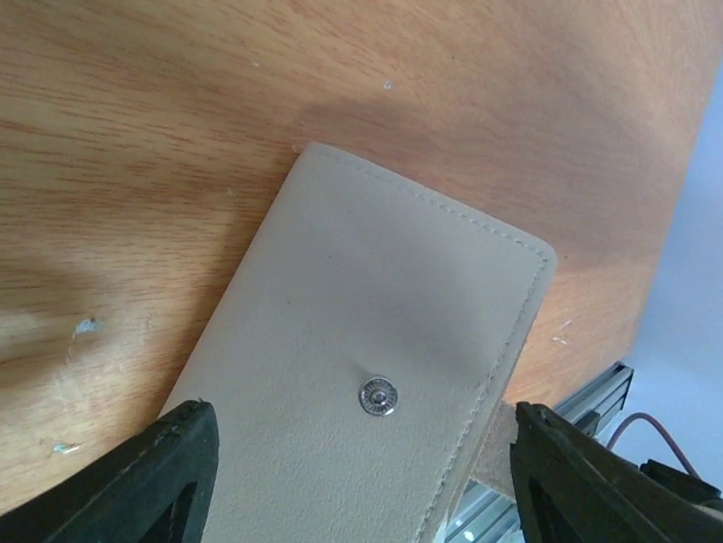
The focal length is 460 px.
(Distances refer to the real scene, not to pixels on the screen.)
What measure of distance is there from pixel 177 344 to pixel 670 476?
459mm

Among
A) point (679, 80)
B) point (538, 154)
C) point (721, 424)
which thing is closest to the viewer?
point (538, 154)

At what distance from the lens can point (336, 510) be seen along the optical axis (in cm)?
10.0

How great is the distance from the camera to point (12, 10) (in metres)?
0.079

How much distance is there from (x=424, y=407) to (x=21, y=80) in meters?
0.102

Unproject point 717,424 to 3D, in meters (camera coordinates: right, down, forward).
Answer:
(0.507, 0.217, 0.656)

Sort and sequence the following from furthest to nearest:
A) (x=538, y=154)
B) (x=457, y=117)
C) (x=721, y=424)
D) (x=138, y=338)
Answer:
(x=721, y=424) → (x=538, y=154) → (x=457, y=117) → (x=138, y=338)

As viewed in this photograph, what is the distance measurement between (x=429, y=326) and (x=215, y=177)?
0.065 metres

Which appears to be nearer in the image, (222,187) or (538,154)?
(222,187)

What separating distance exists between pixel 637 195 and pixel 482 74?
34.2 cm

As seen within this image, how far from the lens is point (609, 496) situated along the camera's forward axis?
0.206 feet

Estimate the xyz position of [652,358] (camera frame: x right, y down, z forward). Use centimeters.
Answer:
(44.3, 13.2, 69.9)

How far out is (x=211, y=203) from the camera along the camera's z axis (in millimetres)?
117

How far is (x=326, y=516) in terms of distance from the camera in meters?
0.100

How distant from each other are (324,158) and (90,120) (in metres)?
0.057

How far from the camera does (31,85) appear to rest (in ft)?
0.275

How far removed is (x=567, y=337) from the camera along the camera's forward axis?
0.398 meters

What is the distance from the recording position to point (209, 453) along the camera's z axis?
9.5cm

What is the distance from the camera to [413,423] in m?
0.103

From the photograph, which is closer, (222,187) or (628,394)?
(222,187)

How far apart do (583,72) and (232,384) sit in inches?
10.68

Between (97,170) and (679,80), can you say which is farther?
(679,80)

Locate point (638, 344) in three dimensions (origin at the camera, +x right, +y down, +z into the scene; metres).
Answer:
(0.427, 0.112, 0.708)
